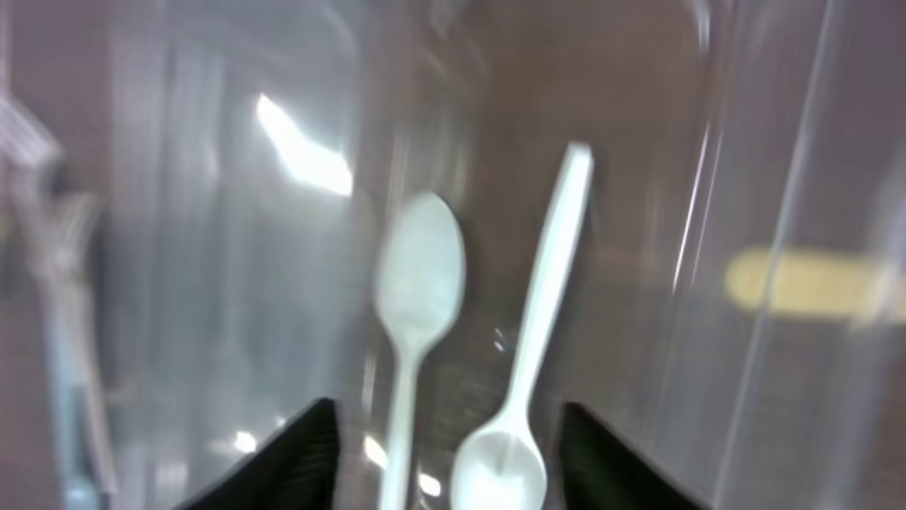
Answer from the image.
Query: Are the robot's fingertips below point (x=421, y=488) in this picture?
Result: No.
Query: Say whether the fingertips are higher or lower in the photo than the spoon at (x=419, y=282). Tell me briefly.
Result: In the photo, the fingertips appear lower than the spoon at (x=419, y=282).
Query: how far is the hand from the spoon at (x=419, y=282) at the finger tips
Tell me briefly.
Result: Around 0.100 m, I'd say.
